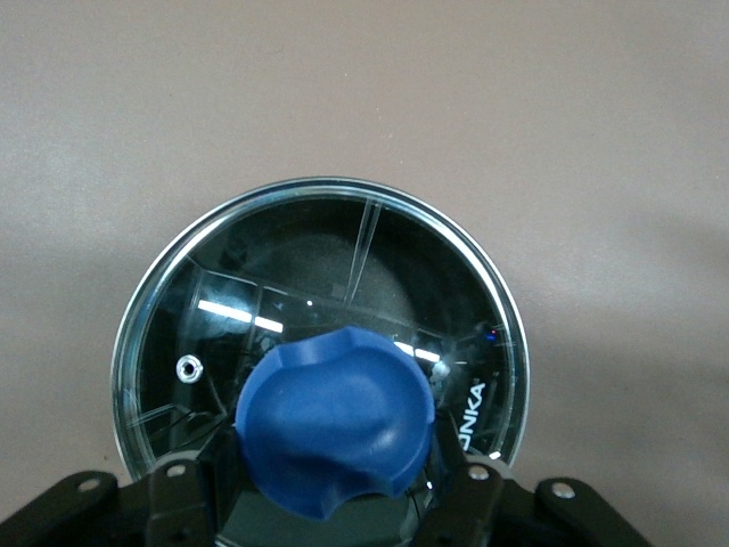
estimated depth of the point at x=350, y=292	22.0 cm
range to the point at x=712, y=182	29.3 cm
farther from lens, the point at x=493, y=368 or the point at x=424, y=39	The point at x=424, y=39
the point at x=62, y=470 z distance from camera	25.1 cm
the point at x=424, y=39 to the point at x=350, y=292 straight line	17.3 cm
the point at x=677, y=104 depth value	29.1 cm
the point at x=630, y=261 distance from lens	28.6 cm
